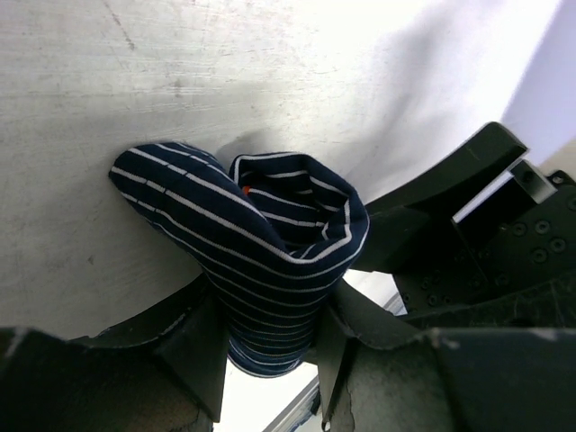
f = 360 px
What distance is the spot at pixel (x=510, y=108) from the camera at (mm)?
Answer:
566 mm
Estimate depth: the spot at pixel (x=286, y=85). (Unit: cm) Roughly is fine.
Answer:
13 cm
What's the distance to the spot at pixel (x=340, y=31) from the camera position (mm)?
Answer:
138 mm
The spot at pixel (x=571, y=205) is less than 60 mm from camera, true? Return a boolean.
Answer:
false
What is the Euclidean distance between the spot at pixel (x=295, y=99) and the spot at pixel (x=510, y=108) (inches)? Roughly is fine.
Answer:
23 in
